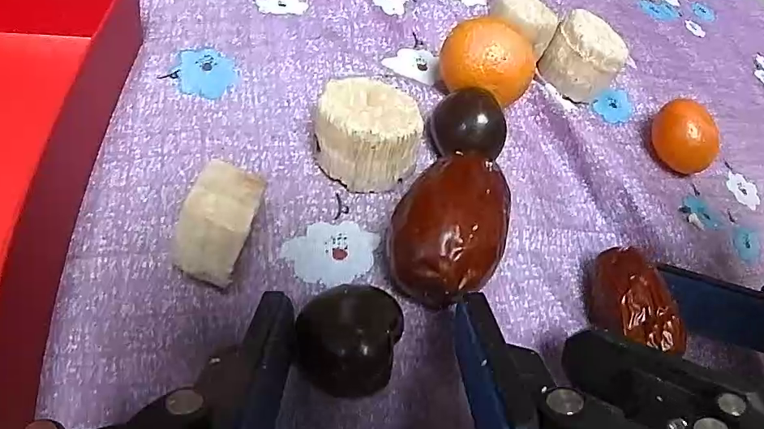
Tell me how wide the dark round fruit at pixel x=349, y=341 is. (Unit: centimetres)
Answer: From the image, the width of the dark round fruit at pixel x=349, y=341 is estimated at 2.5 centimetres.
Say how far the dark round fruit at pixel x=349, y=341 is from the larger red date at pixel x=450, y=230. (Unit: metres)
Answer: Between the dark round fruit at pixel x=349, y=341 and the larger red date at pixel x=450, y=230, the distance is 0.038 metres.
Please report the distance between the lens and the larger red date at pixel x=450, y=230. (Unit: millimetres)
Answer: Seen from the camera, the larger red date at pixel x=450, y=230 lies at a depth of 125 millimetres.
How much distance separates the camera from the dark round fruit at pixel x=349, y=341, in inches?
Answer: Looking through the camera, the dark round fruit at pixel x=349, y=341 is about 4.2 inches away.
